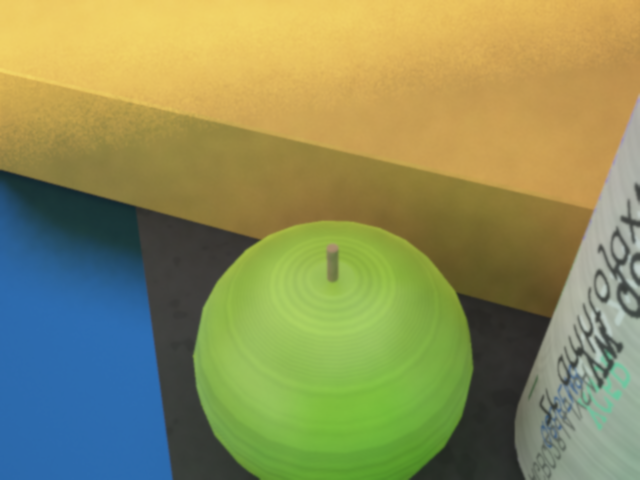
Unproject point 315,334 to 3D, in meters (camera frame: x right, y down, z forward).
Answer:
(-0.001, 0.020, 0.153)

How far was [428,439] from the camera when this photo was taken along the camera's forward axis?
6.35 inches

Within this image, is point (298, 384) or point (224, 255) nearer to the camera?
point (298, 384)

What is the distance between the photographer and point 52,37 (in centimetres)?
24.7

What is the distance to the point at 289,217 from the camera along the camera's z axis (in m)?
0.238

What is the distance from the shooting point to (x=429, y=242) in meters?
0.223

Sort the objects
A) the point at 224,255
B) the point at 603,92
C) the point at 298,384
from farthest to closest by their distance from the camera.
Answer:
the point at 224,255, the point at 603,92, the point at 298,384

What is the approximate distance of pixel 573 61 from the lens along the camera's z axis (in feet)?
0.765

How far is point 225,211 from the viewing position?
247 millimetres

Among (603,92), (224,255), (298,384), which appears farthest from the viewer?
(224,255)

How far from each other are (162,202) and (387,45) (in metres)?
0.095

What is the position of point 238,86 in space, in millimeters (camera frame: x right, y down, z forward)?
(-26, -48, 227)

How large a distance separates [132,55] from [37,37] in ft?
0.119

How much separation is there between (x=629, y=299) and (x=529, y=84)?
117 mm

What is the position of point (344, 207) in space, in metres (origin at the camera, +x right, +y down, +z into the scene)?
(0.008, -0.010, 0.225)

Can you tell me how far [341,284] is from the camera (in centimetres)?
15.9

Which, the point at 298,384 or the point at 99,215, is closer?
the point at 298,384

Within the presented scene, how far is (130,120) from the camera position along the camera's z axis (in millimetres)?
230

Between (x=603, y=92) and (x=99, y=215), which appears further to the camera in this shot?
(x=99, y=215)

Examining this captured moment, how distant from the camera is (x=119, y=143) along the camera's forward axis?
0.790 feet

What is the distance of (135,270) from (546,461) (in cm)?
14.3

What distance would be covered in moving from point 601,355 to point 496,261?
8.1cm

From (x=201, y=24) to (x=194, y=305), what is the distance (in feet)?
0.318
